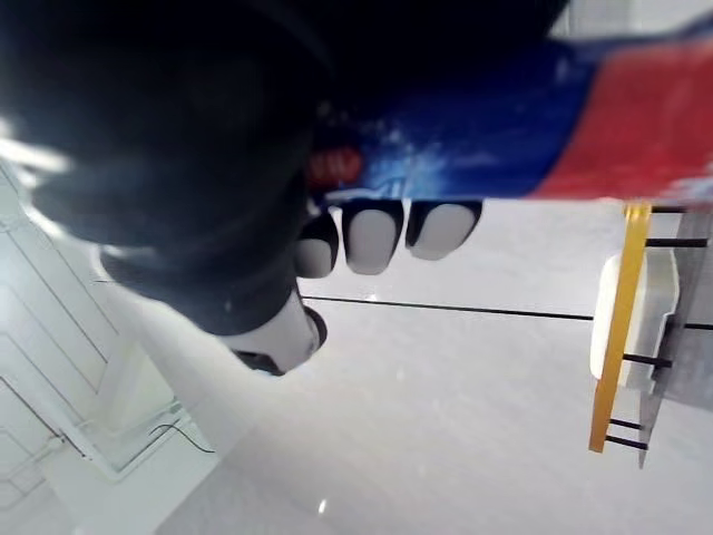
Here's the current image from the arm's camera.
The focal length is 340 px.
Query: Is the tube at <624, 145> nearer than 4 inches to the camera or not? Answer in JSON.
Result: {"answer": true}
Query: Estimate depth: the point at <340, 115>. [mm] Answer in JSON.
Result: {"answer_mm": 72}
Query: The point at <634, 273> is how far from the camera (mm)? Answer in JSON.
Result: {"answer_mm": 237}
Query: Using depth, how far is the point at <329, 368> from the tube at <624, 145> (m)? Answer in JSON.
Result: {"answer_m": 0.739}
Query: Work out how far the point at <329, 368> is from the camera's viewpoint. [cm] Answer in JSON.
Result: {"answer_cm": 76.1}
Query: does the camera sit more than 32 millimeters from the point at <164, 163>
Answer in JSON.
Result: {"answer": true}
